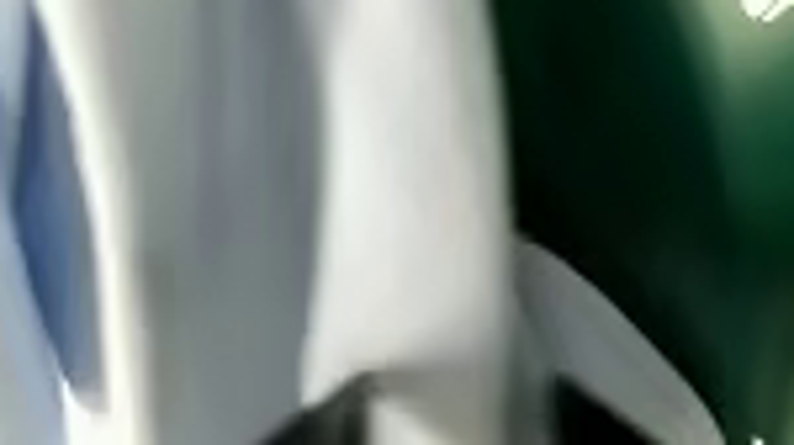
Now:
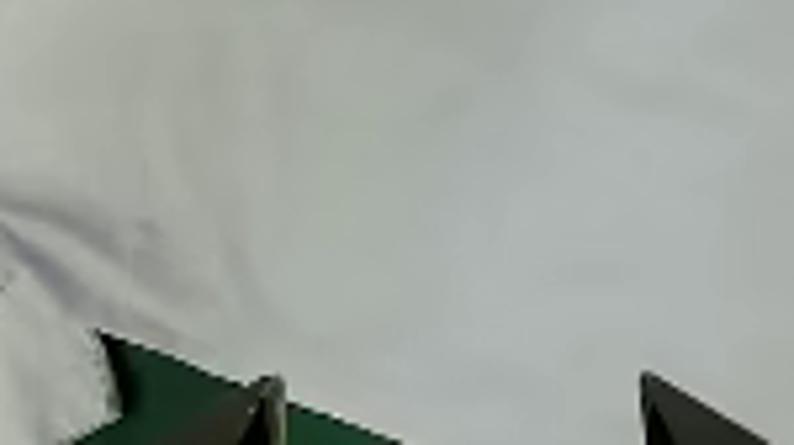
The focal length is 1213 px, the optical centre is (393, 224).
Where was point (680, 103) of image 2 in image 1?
out of view
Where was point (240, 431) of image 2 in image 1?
on the gripper
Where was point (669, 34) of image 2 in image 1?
out of view
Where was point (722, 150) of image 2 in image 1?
out of view
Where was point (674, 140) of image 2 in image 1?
out of view
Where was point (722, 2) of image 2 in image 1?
out of view
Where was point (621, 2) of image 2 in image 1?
out of view
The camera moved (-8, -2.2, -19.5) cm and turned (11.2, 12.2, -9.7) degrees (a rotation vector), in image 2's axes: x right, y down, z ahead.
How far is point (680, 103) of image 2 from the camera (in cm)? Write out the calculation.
In image 1: out of view, so can't triangulate
Depth by eye ≈ 33.5 cm
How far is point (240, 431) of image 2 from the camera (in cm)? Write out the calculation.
In image 1: it moves with the camera, so can't triangulate
Depth by eye ≈ 14.7 cm
